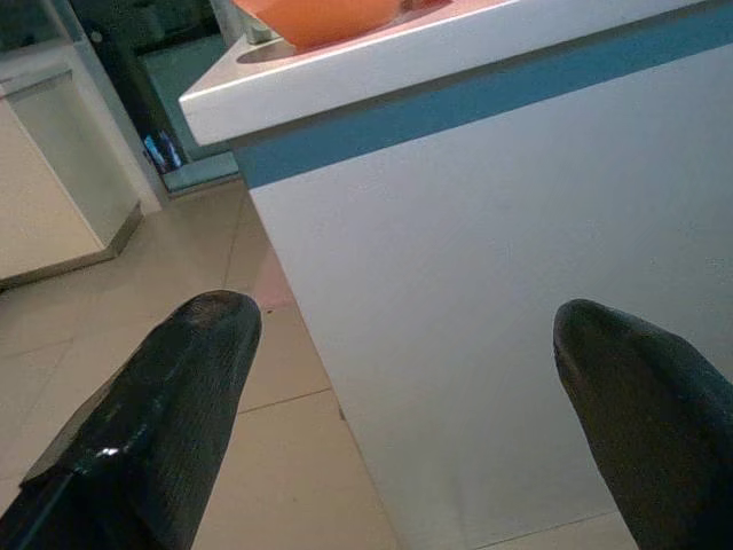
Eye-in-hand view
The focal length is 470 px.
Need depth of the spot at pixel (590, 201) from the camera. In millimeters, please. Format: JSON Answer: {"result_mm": 429}
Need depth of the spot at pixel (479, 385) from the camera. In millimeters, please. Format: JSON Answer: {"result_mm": 548}
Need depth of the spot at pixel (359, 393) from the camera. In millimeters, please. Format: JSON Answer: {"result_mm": 522}
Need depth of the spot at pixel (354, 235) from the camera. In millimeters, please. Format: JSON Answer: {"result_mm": 409}
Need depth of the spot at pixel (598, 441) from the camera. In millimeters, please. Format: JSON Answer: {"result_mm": 87}
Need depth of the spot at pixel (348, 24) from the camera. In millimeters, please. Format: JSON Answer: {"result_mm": 356}
